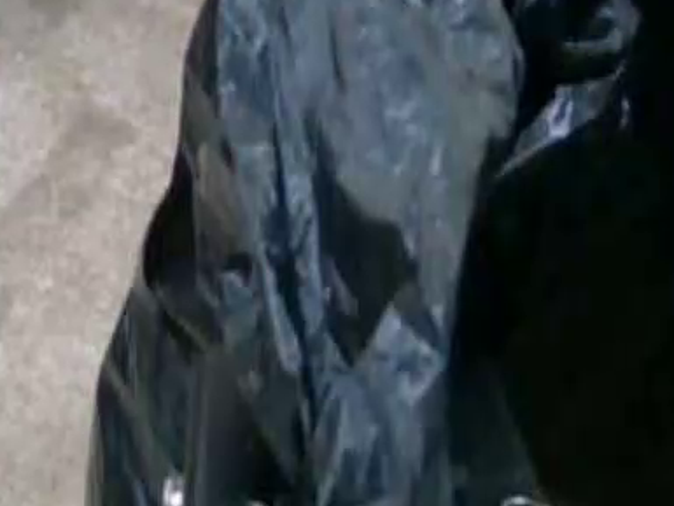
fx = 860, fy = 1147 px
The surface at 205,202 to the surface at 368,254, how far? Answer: Straight line: 3.0 cm.
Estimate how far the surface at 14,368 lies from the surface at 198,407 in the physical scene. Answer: Around 46.2 cm.
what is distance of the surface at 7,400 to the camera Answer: 52.3 cm, roughly.
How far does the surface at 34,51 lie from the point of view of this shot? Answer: Maybe 72.2 cm.
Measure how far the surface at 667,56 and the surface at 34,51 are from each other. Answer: It comes to 64.4 cm.
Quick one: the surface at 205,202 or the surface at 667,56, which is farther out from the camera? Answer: I'd go with the surface at 667,56.
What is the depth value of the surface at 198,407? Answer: Approximately 11.8 cm.
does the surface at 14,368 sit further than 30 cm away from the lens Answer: Yes.
